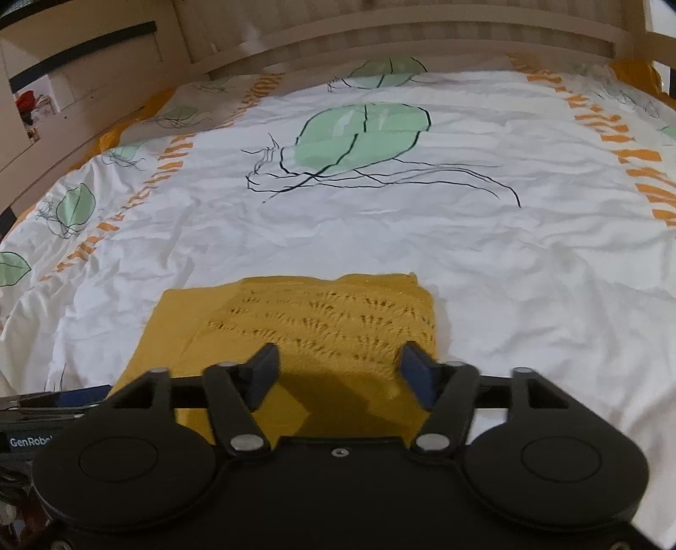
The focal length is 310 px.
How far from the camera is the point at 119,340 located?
23.7 centimetres

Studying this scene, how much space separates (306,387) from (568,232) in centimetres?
22.8

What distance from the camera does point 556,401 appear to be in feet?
0.217

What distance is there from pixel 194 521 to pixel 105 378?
25.3cm

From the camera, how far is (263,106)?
762 millimetres

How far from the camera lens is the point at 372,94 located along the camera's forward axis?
1.929ft

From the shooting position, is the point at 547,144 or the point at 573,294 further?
the point at 547,144

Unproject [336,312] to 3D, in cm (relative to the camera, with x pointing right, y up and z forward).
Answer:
(-0.3, -1.8, 16.5)

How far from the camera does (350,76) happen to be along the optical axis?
30.96 inches

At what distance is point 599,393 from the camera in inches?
4.60

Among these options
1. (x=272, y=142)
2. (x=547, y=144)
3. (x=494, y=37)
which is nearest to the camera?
(x=547, y=144)

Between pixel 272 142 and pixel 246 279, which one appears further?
pixel 272 142

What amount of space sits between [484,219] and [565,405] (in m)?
0.205

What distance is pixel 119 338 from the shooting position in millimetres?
239

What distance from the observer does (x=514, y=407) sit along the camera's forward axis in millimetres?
65

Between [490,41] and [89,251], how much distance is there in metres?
1.239

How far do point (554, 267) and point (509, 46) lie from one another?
1.025m

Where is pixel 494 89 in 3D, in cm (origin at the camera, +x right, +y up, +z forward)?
(28.6, 35.0, 46.4)

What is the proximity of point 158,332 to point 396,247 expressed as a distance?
0.190 meters

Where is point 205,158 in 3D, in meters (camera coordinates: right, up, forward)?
(-0.268, 0.234, 0.551)

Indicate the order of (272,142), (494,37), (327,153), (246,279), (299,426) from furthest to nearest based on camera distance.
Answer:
(494,37)
(272,142)
(327,153)
(246,279)
(299,426)

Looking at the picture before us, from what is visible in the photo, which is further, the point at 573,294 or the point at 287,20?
the point at 287,20

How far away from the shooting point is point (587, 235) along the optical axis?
0.649 ft
